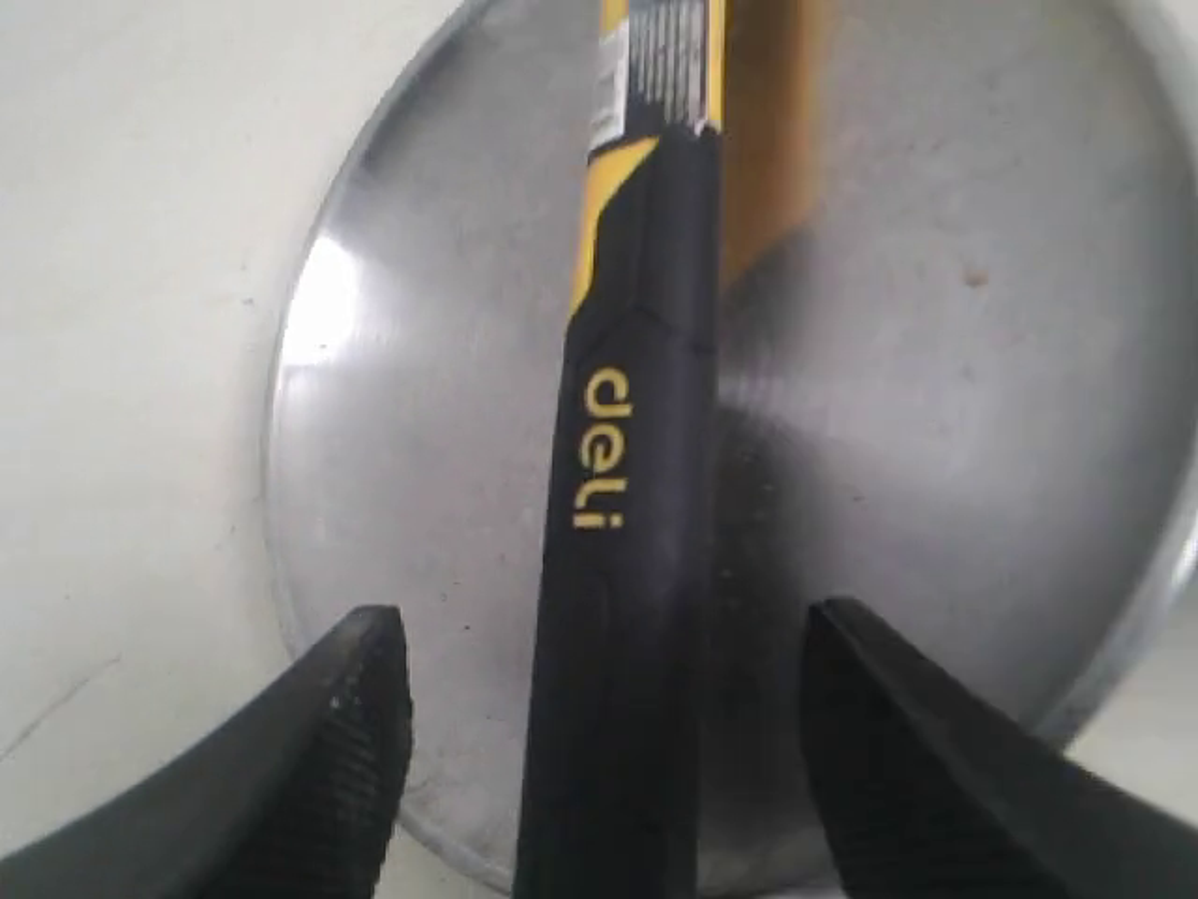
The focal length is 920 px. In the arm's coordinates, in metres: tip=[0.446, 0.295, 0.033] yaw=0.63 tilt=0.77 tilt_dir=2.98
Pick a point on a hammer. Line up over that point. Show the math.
Hammer: at (629, 564)
Going straight down, the gripper lands at: (608, 674)
Error right in the image ≈ 0.008 m
Error up in the image ≈ 0.014 m
Image right, in the arm's axes = (cos(yaw), sin(yaw)) = (cos(0.63), sin(0.63)) = (0.808, 0.589)
Image up, in the arm's axes = (-sin(yaw), cos(yaw)) = (-0.589, 0.808)
Move = error right × image right + error up × image up = 0.008 × (0.808, 0.589) + 0.014 × (-0.589, 0.808) = (-0.002, 0.016) m
Target = tip + move = (0.446, 0.295) + (-0.002, 0.016) = (0.444, 0.311) m
Length of the move = √((-0.002)² + 0.016²) = 0.016 m
Lined up already (within 0.02 m)? 0.016 < 0.02, so yes
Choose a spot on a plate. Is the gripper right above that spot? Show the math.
Plate: at (897, 377)
Going straight down, the gripper lands at: (608, 674)
Error right in the image ≈ 0.021 m
Error up in the image ≈ 0.049 m
Image right, in the arm's axes = (cos(yaw), sin(yaw)) = (cos(0.63), sin(0.63)) = (0.808, 0.589)
Image up, in the arm's axes = (-sin(yaw), cos(yaw)) = (-0.589, 0.808)
Move = error right × image right + error up × image up = 0.021 × (0.808, 0.589) + 0.049 × (-0.589, 0.808) = (-0.012, 0.052) m
Target = tip + move = (0.446, 0.295) + (-0.012, 0.052) = (0.434, 0.347) m
Length of the move = √((-0.012)² + 0.052²) = 0.053 m
Lined up (within 0.02 m)? 0.053 ≥ 0.02, so no
